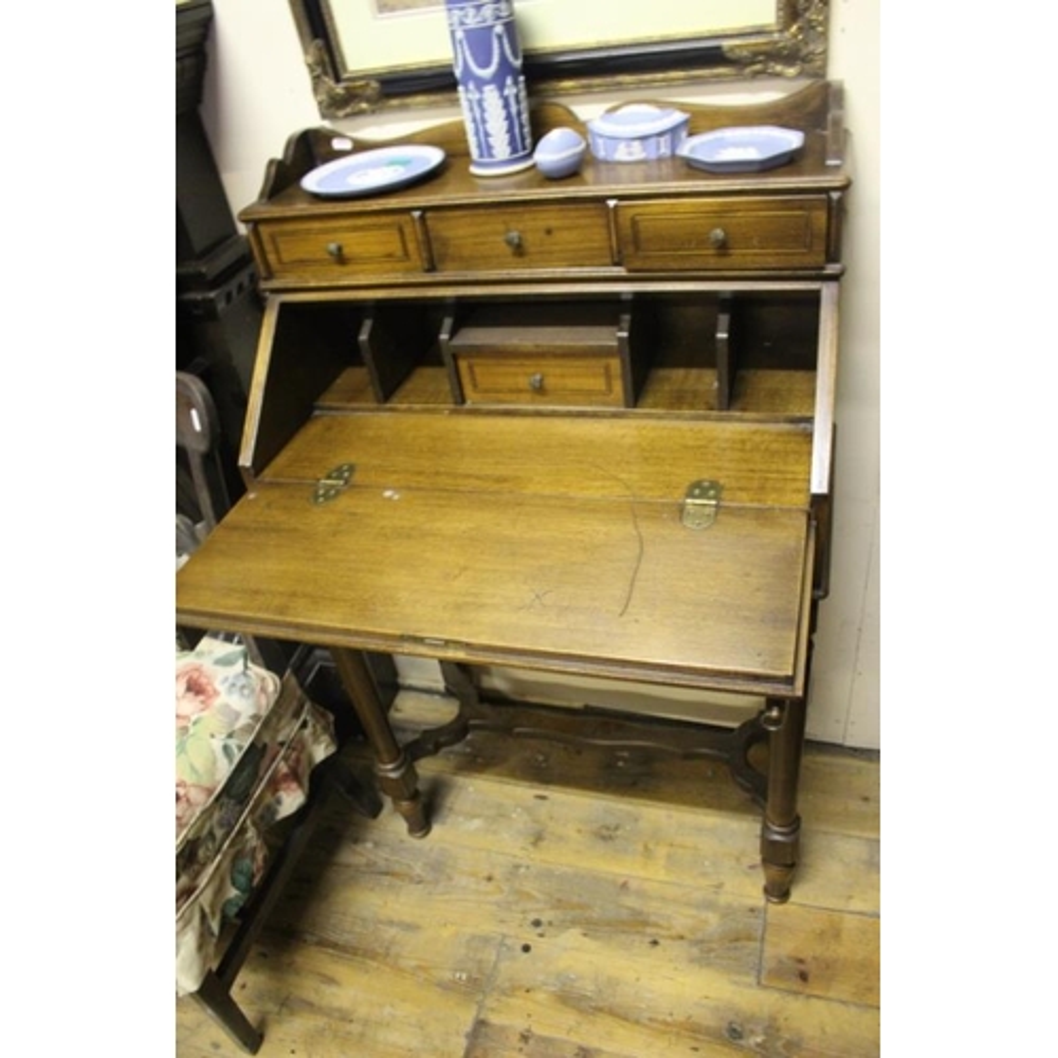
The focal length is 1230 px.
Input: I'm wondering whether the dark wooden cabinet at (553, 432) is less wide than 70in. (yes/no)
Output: Yes
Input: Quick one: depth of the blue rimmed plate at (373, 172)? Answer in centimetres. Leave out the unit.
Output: 164.4
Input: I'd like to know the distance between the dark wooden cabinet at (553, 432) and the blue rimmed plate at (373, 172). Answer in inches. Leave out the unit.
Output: 16.6
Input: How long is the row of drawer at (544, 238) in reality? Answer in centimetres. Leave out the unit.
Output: 70.8
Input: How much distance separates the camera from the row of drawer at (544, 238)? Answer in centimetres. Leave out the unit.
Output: 153.4
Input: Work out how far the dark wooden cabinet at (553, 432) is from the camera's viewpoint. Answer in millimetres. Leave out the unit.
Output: 1652
